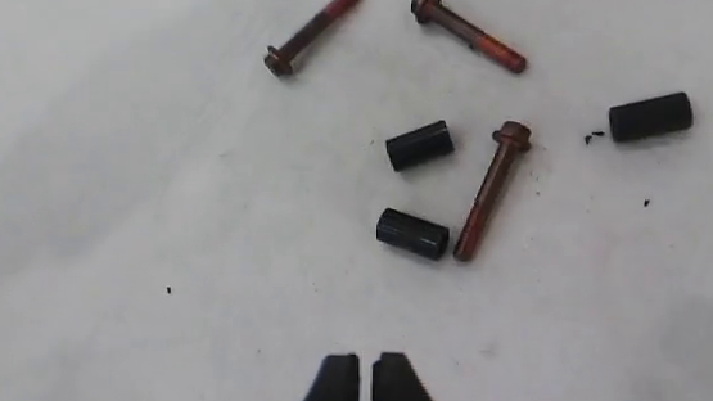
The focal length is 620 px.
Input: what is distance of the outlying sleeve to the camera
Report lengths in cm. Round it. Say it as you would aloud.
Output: Twenty-nine centimetres
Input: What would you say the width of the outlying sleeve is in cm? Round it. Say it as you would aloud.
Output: Two centimetres
